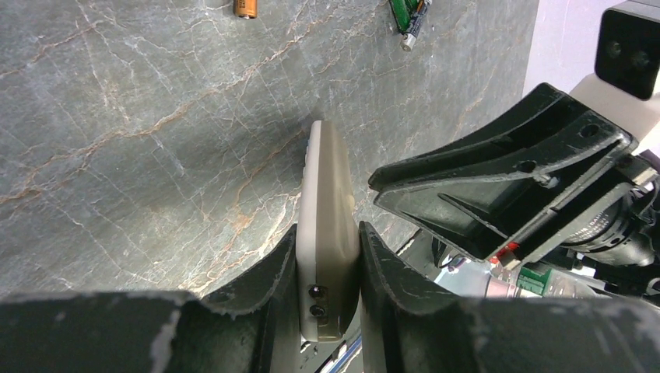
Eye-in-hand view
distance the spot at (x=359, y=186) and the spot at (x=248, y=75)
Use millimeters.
approx. 136 mm
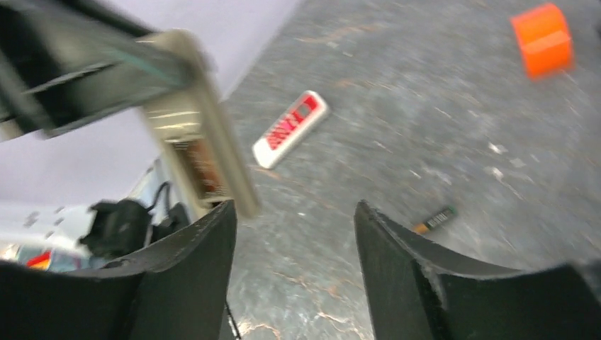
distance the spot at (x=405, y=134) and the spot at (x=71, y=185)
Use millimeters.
approx. 715 mm
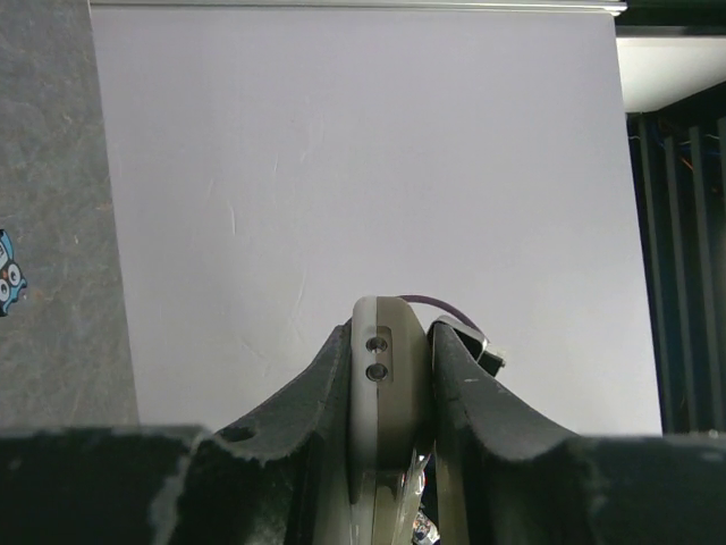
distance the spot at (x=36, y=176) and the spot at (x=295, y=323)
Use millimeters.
approx. 413 mm
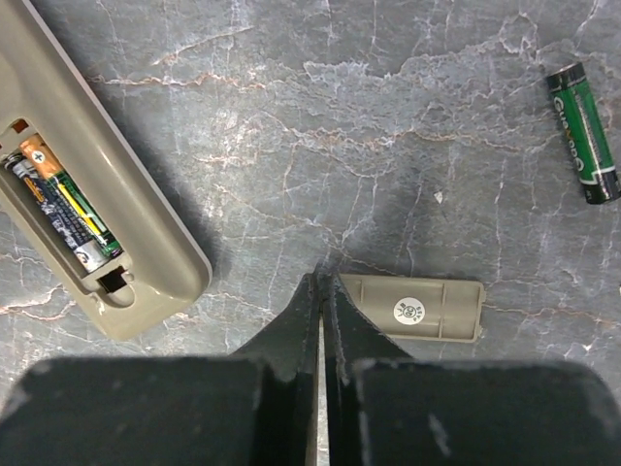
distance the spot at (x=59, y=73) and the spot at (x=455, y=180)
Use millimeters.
approx. 130 mm
